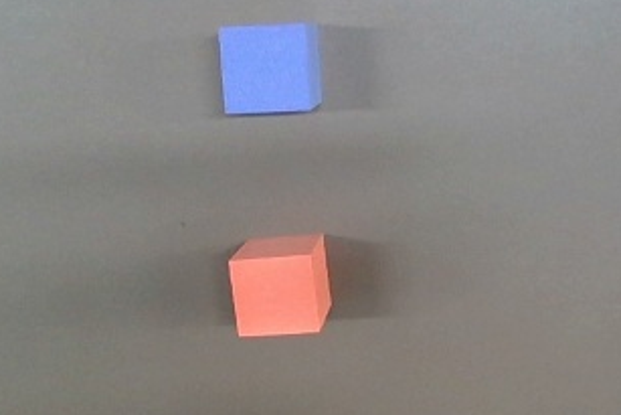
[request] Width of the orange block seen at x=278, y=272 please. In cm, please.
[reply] approx. 7.0 centimetres
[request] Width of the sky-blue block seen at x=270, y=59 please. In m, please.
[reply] approx. 0.066 metres
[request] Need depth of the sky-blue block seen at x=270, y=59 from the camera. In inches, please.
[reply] approx. 21.1 inches
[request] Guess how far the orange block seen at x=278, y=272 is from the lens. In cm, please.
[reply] approx. 57.0 centimetres
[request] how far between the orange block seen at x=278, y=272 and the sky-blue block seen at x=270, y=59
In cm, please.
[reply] approx. 15.3 centimetres
